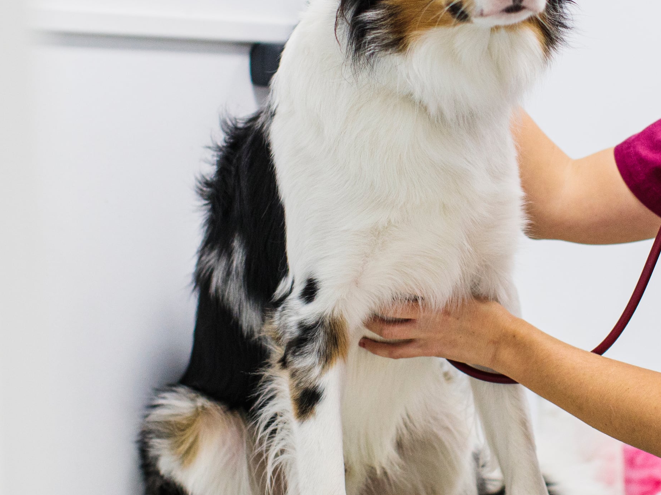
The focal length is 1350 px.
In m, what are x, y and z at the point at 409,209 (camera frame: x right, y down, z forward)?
(0.09, -0.04, 1.47)

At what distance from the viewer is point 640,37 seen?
2.44 m

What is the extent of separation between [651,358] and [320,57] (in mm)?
1186

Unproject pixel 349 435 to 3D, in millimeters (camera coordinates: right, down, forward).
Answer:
(24, 224, 1642)

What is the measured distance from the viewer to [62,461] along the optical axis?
1708 mm

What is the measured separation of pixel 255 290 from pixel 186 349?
11.2 inches

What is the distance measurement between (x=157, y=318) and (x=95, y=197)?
196 mm

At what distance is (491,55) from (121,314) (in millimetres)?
617

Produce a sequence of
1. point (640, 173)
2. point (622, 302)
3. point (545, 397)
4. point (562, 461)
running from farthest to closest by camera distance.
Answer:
1. point (622, 302)
2. point (562, 461)
3. point (640, 173)
4. point (545, 397)

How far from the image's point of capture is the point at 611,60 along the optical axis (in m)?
2.40

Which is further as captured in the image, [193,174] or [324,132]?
[193,174]

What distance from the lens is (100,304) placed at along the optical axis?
5.76 feet

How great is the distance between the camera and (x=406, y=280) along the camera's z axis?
4.90 feet

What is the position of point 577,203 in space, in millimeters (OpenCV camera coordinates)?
(321, -57, 1737)

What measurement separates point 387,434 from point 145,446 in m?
0.33

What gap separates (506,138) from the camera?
5.11 feet

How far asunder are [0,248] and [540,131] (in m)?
1.18

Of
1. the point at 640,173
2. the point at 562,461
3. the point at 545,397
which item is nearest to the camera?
the point at 545,397

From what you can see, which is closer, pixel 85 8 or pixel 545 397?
pixel 545 397

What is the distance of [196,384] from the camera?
1.77m

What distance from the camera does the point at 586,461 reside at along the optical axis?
2.05 metres

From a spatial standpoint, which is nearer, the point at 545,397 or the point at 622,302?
the point at 545,397

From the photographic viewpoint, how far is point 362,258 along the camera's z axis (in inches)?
58.1
